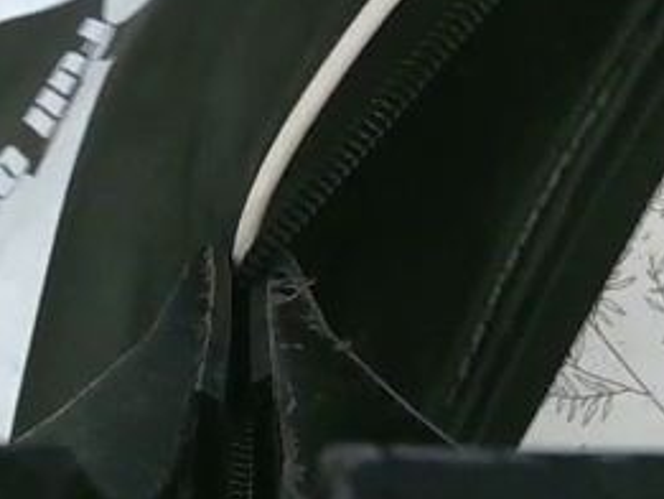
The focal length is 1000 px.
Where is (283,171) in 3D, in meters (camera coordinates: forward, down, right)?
(0.133, -0.011, -0.007)

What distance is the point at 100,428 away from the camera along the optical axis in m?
0.082

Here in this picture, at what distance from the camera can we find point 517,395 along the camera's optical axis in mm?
300

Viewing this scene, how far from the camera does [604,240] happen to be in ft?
0.969

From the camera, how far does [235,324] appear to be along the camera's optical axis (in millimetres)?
115

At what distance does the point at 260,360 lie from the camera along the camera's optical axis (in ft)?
0.340

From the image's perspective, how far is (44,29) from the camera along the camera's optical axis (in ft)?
0.869

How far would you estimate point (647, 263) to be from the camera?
0.984ft

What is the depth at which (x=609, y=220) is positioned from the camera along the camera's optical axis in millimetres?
293

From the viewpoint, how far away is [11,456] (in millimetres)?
34

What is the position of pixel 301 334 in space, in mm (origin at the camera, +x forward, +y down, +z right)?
(108, 9, -3)

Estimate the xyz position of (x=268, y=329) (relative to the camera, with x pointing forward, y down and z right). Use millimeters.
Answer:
(109, 9, -7)
